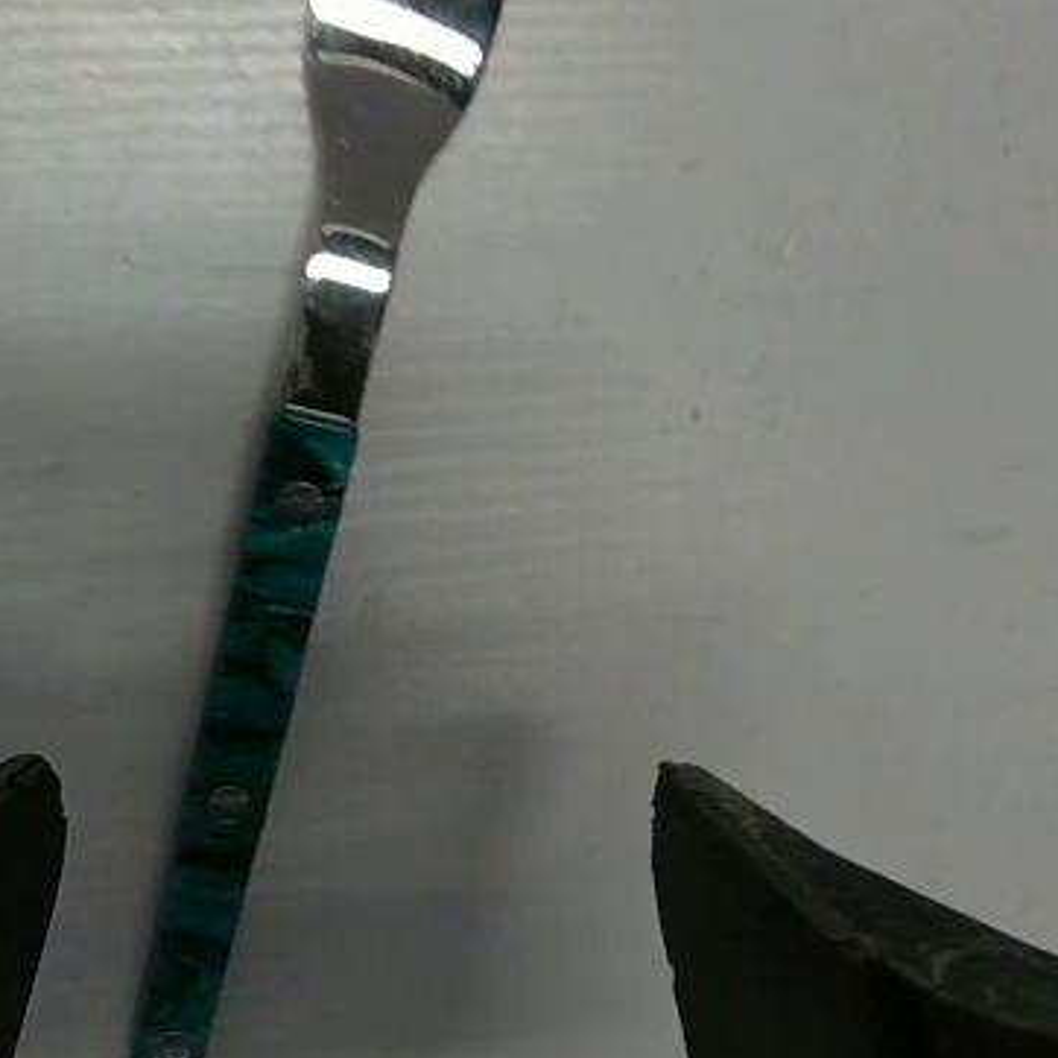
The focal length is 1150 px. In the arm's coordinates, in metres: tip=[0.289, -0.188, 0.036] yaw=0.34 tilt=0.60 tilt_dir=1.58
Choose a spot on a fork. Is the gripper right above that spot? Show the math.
Fork: at (404, 18)
Where the gripper would land: (319, 713)
Error right in the image ~ 0.012 m
Error up in the image ~ 0.094 m
Image right, in the arm's axes = (cos(yaw), sin(yaw)) = (cos(0.34), sin(0.34)) = (0.943, 0.333)
Image up, in the arm's axes = (-sin(yaw), cos(yaw)) = (-0.333, 0.943)
Move = error right * image right + error up * image up = 0.012 * (0.943, 0.333) + 0.094 * (-0.333, 0.943) = (-0.020, 0.093) m
Goal = tip + move = (0.289, -0.188) + (-0.020, 0.093) = (0.269, -0.095) m
Length of the move = sqrt((-0.020)**2 + 0.093**2) = 0.095 m
Lined up (within 0.02 m)? 0.095 >= 0.02, so no
